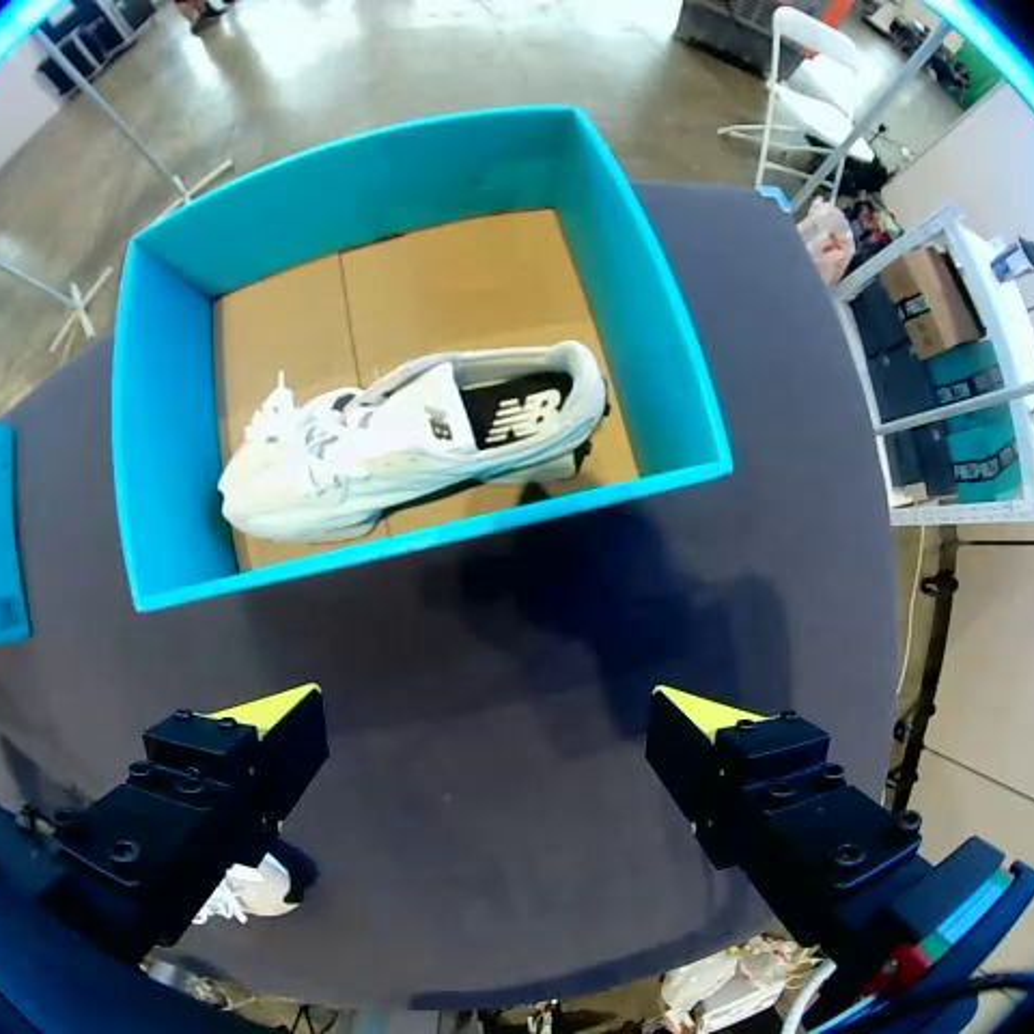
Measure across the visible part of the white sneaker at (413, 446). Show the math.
Physical span ≈ 8.3 cm
Edge pixels: (399, 367), (423, 499)
Apparent span = √((423 - 399)² + (499 - 367)²) = 134 px
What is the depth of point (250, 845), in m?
0.062
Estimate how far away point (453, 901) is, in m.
0.361
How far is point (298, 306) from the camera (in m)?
0.358
